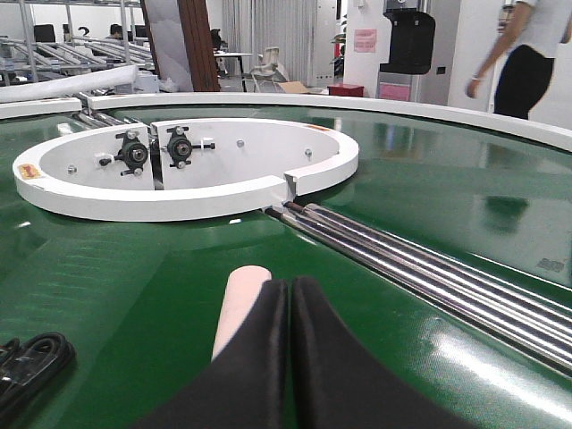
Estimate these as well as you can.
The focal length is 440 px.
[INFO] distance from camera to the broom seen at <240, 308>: 13.0 in.
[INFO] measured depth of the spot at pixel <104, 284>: 18.5 in.
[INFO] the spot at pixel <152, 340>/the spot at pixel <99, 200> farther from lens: The spot at pixel <99, 200>.
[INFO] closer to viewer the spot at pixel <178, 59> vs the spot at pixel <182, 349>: The spot at pixel <182, 349>.
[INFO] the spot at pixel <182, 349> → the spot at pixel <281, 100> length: 55.0 in.
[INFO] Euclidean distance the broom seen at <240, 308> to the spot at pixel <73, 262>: 11.0 in.
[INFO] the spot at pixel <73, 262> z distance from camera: 20.2 in.
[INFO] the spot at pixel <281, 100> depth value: 66.0 in.
